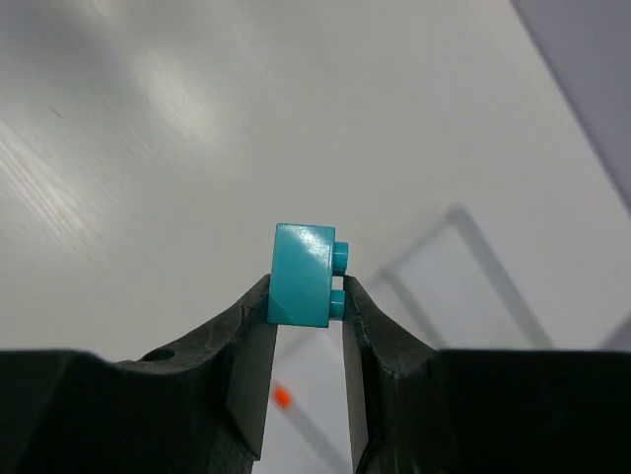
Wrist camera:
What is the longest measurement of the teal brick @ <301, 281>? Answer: 0.032 meters.
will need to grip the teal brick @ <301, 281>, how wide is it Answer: 0.020 meters.
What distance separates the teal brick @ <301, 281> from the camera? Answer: 0.123 meters.
